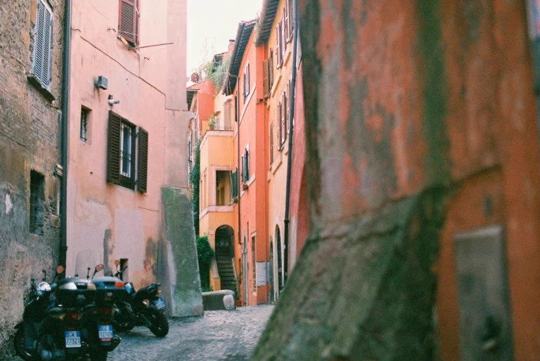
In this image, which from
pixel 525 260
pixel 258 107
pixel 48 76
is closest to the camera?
pixel 525 260

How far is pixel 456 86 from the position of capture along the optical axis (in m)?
2.66

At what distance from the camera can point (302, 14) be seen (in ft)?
13.5

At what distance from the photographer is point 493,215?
2439 mm

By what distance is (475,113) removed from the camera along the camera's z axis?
99.7 inches

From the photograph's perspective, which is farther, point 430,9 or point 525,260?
point 430,9

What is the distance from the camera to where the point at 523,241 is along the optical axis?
2.25 m

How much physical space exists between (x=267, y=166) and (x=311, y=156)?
1911cm

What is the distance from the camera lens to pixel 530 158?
220 cm

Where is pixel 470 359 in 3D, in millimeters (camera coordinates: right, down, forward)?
(724, 644, 2570)

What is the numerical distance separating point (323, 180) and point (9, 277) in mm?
6534

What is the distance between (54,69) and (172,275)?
6.07 metres

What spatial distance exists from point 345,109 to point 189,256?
13316 mm

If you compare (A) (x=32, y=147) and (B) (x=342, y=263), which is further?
(A) (x=32, y=147)

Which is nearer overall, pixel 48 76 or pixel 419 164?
pixel 419 164

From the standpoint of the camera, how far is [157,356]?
9622 millimetres

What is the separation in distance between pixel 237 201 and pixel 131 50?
13485mm

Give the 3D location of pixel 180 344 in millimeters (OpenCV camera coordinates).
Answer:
(-1376, 2515, 10972)

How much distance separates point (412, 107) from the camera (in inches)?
112

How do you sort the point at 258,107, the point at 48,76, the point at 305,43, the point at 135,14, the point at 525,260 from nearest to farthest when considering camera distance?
the point at 525,260 < the point at 305,43 < the point at 48,76 < the point at 135,14 < the point at 258,107

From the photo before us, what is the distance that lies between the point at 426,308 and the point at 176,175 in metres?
14.8

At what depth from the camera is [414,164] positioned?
2812 mm

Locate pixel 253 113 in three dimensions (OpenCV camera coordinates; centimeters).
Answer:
(-56, -221, 2369)
